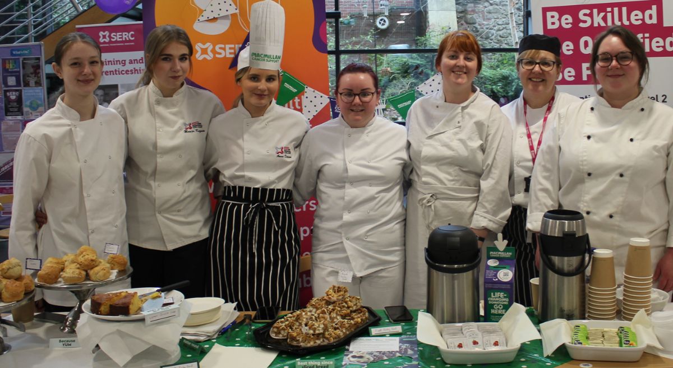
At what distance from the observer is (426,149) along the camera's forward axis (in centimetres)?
254

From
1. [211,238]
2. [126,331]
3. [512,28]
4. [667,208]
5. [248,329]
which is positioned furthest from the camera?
[512,28]

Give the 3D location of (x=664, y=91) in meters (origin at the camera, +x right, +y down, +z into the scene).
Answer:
(2.02, -0.57, 3.43)

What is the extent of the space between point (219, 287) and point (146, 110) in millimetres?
891

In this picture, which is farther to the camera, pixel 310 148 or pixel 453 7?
pixel 453 7

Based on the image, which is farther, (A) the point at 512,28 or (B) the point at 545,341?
(A) the point at 512,28

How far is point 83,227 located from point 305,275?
5.03 feet

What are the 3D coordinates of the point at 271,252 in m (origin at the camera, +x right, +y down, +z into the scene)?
(-0.30, 0.31, 2.55)

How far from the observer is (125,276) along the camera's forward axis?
182 centimetres

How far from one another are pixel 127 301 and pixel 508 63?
4.39m

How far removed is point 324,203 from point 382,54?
278 cm

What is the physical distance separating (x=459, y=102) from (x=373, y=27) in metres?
2.70

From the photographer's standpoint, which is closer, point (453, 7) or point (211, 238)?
point (211, 238)

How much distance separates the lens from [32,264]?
6.15 feet

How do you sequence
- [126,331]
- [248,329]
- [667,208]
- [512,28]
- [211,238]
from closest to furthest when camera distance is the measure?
[126,331] → [248,329] → [667,208] → [211,238] → [512,28]

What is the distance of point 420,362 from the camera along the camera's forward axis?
1511 millimetres

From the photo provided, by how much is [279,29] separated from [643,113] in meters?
1.63

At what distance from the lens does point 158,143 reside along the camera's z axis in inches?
100

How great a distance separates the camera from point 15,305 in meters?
1.60

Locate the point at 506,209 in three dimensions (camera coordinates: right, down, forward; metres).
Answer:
(0.76, 0.12, 2.50)

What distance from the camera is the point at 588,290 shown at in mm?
1705

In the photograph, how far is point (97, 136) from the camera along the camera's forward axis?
2.39 m

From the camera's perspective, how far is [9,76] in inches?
172
